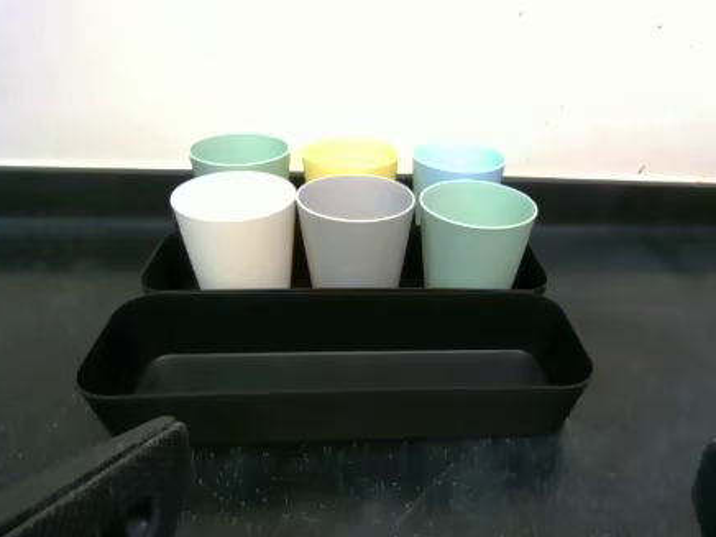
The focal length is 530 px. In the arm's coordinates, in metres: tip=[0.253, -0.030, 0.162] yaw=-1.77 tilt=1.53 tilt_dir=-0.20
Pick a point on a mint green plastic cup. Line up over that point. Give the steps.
Mint green plastic cup: pixel (478, 234)
Where the gripper would land: below the picture
Offset right in the picture ~ 0.026 m
Offset up in the picture ~ 0.236 m
Picture right, in the arm's axes = (cos(yaw), sin(yaw)) = (cos(-1.77), sin(-1.77)) = (-0.198, -0.980)
Picture up, in the arm's axes = (-sin(yaw), cos(yaw)) = (0.980, -0.198)
Move = offset right * picture right + offset up * picture up = 0.026 * (-0.198, -0.980) + 0.236 * (0.980, -0.198) = (0.226, -0.072) m
Target = tip + move = (0.253, -0.030) + (0.226, -0.072) = (0.479, -0.102) m
Length of the move = sqrt(0.226**2 + (-0.072)**2) = 0.237 m
Already lined up (within 0.02 m)? 0.237 >= 0.02, so no
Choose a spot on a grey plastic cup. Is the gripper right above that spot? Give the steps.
Grey plastic cup: pixel (357, 230)
Where the gripper would land: below the picture
Offset right in the picture ~ -0.047 m
Offset up in the picture ~ 0.231 m
Picture right, in the arm's axes = (cos(yaw), sin(yaw)) = (cos(-1.77), sin(-1.77)) = (-0.198, -0.980)
Picture up, in the arm's axes = (-sin(yaw), cos(yaw)) = (0.980, -0.198)
Move = offset right * picture right + offset up * picture up = -0.047 * (-0.198, -0.980) + 0.231 * (0.980, -0.198) = (0.236, 0.000) m
Target = tip + move = (0.253, -0.030) + (0.236, 0.000) = (0.489, -0.030) m
Length of the move = sqrt(0.236**2 + 0.000**2) = 0.236 m
Lined up (within 0.02 m)? 0.236 >= 0.02, so no
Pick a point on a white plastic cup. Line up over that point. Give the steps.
White plastic cup: pixel (235, 230)
Where the gripper would land: below the picture
Offset right in the picture ~ -0.117 m
Offset up in the picture ~ 0.218 m
Picture right, in the arm's axes = (cos(yaw), sin(yaw)) = (cos(-1.77), sin(-1.77)) = (-0.198, -0.980)
Picture up, in the arm's axes = (-sin(yaw), cos(yaw)) = (0.980, -0.198)
Move = offset right * picture right + offset up * picture up = -0.117 * (-0.198, -0.980) + 0.218 * (0.980, -0.198) = (0.237, 0.071) m
Target = tip + move = (0.253, -0.030) + (0.237, 0.071) = (0.490, 0.041) m
Length of the move = sqrt(0.237**2 + 0.071**2) = 0.247 m
Already lined up (within 0.02 m)? 0.247 >= 0.02, so no
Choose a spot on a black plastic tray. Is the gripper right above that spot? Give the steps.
Black plastic tray: pixel (332, 409)
Where the gripper would land: below the picture
Offset right in the picture ~ -0.043 m
Offset up in the picture ~ 0.132 m
Picture right, in the arm's axes = (cos(yaw), sin(yaw)) = (cos(-1.77), sin(-1.77)) = (-0.198, -0.980)
Picture up, in the arm's axes = (-sin(yaw), cos(yaw)) = (0.980, -0.198)
Move = offset right * picture right + offset up * picture up = -0.043 * (-0.198, -0.980) + 0.132 * (0.980, -0.198) = (0.138, 0.016) m
Target = tip + move = (0.253, -0.030) + (0.138, 0.016) = (0.391, -0.014) m
Length of the move = sqrt(0.138**2 + 0.016**2) = 0.139 m
Lined up (within 0.02 m)? 0.139 >= 0.02, so no
